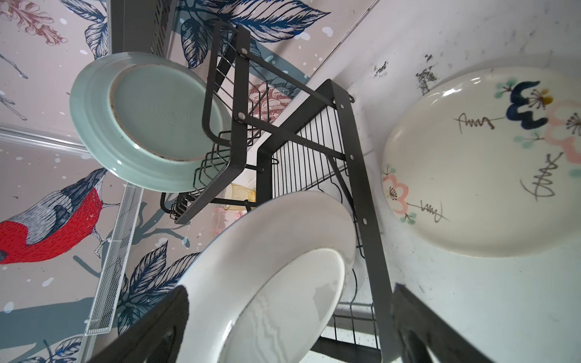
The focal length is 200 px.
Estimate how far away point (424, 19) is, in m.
0.322
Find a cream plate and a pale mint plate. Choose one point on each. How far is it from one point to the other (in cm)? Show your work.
Cream plate: pixel (481, 175), depth ~ 23.1 cm
Pale mint plate: pixel (136, 95), depth ~ 24.7 cm
Offset across the image ~ 41.5 cm
Depth offset = 24.7 - 23.1 = 1.6 cm
Total distance = sqrt(offset across the image**2 + depth offset**2) = sqrt(41.5**2 + 1.6**2) = 41.5 cm
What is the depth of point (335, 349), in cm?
29.8
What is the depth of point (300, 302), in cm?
17.5
